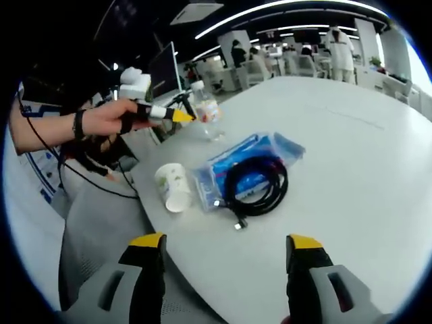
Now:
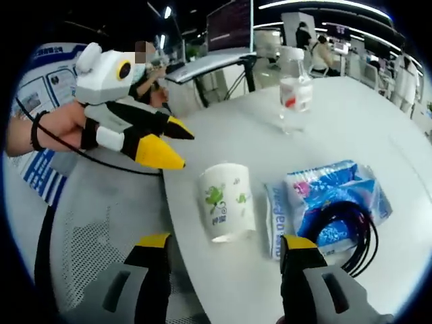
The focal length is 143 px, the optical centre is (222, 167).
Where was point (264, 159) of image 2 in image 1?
[198, 160]
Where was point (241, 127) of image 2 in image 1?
[183, 148]
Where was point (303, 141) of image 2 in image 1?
[225, 140]
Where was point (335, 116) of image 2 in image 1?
[254, 113]
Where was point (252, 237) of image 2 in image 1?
[194, 203]
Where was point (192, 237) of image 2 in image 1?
[160, 219]
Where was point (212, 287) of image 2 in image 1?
[177, 245]
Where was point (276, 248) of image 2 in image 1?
[207, 201]
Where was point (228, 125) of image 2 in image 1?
[175, 149]
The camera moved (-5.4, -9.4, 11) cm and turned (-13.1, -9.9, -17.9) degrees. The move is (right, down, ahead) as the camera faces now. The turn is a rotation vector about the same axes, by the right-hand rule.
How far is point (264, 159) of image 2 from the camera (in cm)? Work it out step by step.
Same point in image 1: (198, 160)
Lens distortion: small
Corrected for the turn = (198, 160) rotated by (13.1, 9.9, 17.9) degrees = (231, 124)
Shift in y = 124 - 159 = -35 px
Pixels from centre = 124 - 167 = -43 px
Depth = (focal length · move down - pixels from centre · move ahead) / shift = (143 · (-9.4) - (-43) · 11) / (-35) = (-1344.2 - (-473)) / (-35) = -871.2 / (-35) = 24.9 cm
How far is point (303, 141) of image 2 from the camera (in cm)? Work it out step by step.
Same point in image 1: (225, 140)
Lens distortion: too large to triangulate
Estimated depth ≈ 25.3 cm
